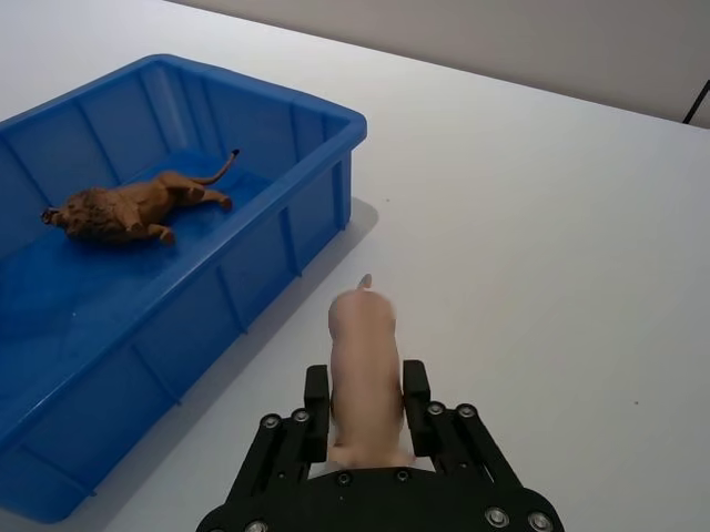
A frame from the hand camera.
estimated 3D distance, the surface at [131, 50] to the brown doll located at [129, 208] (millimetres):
332
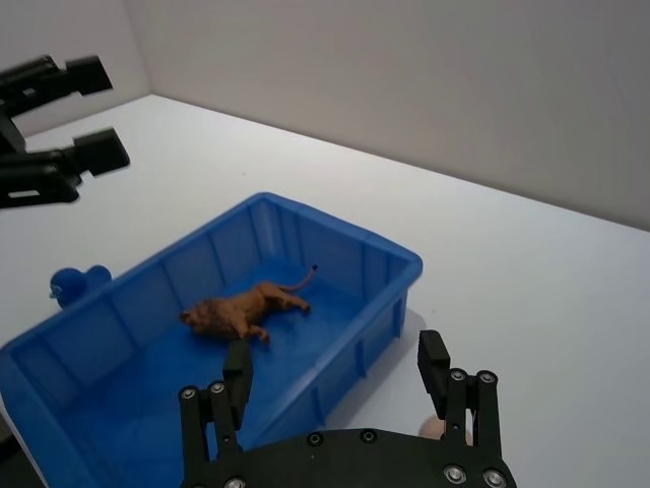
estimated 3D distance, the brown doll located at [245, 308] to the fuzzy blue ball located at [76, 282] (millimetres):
164
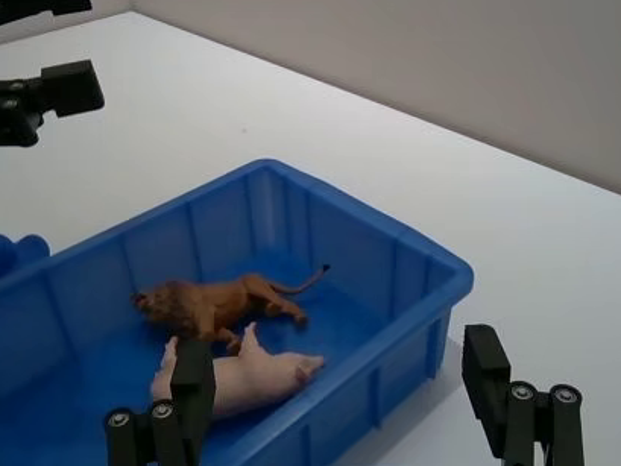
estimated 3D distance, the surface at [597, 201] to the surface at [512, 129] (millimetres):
106
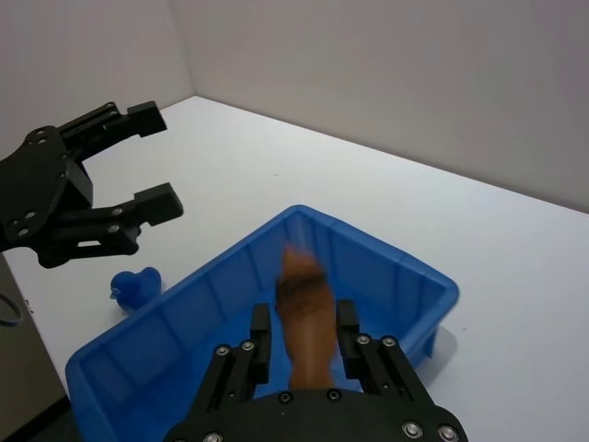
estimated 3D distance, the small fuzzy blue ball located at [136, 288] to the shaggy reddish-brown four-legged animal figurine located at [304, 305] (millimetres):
262
